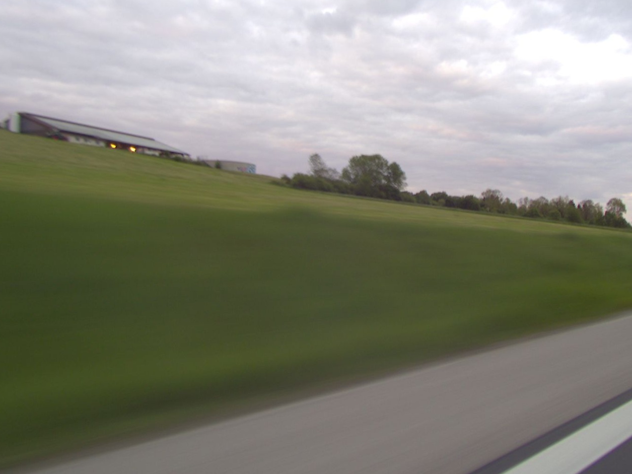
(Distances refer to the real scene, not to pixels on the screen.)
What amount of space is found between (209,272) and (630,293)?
8734mm

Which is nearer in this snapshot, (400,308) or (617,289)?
(400,308)

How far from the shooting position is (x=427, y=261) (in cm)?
1140

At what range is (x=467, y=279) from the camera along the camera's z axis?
10.6 metres

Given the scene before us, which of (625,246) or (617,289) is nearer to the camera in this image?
(617,289)

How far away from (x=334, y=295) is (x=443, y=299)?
2352 mm

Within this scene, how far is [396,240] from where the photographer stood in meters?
13.2

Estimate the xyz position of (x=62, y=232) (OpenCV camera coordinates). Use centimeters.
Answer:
(-411, -7, 845)

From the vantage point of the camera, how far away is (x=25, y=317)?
6.02 meters

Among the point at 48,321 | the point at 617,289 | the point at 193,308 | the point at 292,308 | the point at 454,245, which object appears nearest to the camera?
the point at 48,321

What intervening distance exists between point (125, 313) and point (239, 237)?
449cm

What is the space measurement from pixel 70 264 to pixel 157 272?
1198 millimetres

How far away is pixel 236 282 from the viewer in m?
8.41

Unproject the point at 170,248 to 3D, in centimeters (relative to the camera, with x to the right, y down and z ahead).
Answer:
(-259, 19, 921)

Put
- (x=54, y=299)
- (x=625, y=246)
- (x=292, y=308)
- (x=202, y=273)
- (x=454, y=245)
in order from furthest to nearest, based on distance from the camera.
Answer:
(x=625, y=246) → (x=454, y=245) → (x=202, y=273) → (x=292, y=308) → (x=54, y=299)

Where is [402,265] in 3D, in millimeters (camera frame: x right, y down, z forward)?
(1864, 587, 10595)

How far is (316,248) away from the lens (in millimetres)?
10665

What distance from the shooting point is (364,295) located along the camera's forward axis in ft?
27.2

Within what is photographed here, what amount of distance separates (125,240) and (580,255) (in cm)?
1493

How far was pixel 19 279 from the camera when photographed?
22.3 feet

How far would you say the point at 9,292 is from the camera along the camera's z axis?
6.58m

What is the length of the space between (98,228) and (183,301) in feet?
9.27

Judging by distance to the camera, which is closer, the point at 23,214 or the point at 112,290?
the point at 112,290
